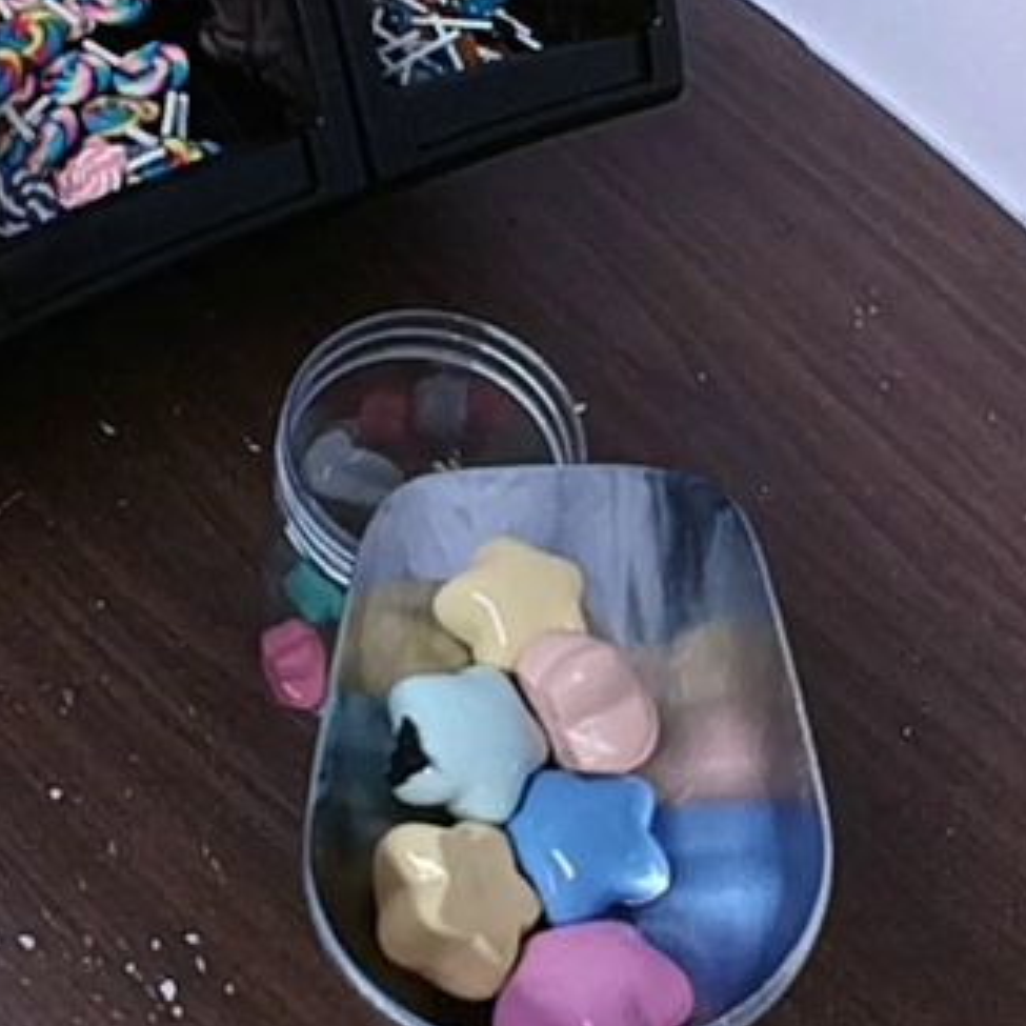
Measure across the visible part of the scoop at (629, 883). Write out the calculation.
Actual span: about 5.5 cm
Opposite edges: (307, 883), (828, 883)
Span in the image = 828 - 307 = 521 px
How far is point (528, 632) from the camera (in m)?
0.14
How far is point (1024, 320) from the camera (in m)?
0.47
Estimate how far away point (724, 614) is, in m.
0.14
